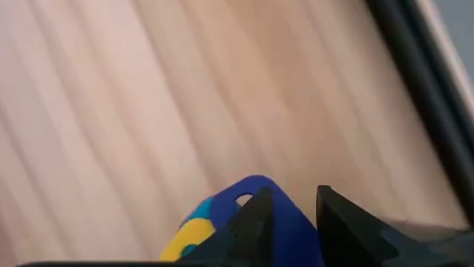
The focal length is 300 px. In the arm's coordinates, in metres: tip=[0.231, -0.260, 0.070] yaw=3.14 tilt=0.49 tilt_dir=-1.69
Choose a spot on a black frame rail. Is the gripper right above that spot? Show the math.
Black frame rail: pixel (439, 99)
Spot straight below the gripper: (278, 192)
Error right in the picture ≈ 0.095 m
Error up in the picture ≈ 0.055 m
Picture right, in the arm's axes = (cos(yaw), sin(yaw)) = (cos(3.14), sin(3.14)) = (-1.000, 0.002)
Picture up, in the arm's axes = (-sin(yaw), cos(yaw)) = (-0.002, -1.000)
Move = error right × picture right + error up × picture up = 0.095 × (-1.000, 0.002) + 0.055 × (-0.002, -1.000) = (-0.095, -0.055) m
Target = tip + move = (0.231, -0.260) + (-0.095, -0.055) = (0.136, -0.315) m
Length of the move = √((-0.095)² + (-0.055)²) = 0.110 m
Lined up (within 0.02 m)? 0.110 ≥ 0.02, so no
